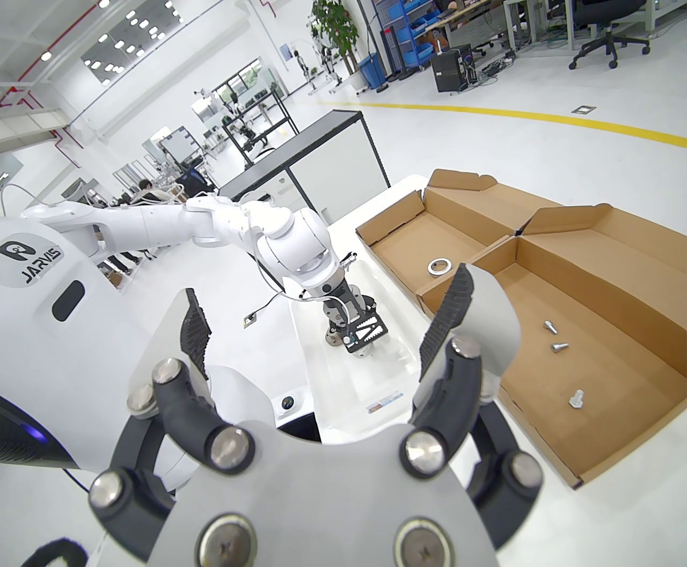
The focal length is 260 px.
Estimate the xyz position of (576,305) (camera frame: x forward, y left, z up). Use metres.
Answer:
(0.393, -0.405, -0.047)

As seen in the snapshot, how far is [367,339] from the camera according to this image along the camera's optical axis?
386 millimetres

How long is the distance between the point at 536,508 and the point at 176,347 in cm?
43.1

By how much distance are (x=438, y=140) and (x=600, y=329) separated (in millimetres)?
2773

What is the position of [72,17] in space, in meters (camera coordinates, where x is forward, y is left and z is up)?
(3.458, 4.041, 4.111)

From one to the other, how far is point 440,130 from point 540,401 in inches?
121.05

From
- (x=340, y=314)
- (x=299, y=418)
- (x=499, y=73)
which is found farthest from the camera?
(x=499, y=73)

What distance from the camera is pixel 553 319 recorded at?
15.68 inches

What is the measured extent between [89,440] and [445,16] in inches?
196.80

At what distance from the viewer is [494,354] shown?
0.08 meters

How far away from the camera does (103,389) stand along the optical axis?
13.11 inches

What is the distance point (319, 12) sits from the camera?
3.32 metres

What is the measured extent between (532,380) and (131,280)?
5529 mm

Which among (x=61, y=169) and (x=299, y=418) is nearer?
(x=299, y=418)

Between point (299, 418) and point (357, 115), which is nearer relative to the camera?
point (299, 418)

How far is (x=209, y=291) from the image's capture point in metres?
2.88

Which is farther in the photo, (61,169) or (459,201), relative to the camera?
(61,169)

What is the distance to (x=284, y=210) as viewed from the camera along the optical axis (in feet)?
1.28

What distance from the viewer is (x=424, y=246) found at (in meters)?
0.65

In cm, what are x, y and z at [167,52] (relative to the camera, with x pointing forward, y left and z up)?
(415.5, 277.6, 387.2)

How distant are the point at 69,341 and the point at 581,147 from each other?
8.357 ft

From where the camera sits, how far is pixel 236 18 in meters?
4.04

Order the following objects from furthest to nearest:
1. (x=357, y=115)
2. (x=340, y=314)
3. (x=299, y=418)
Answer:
1. (x=357, y=115)
2. (x=299, y=418)
3. (x=340, y=314)
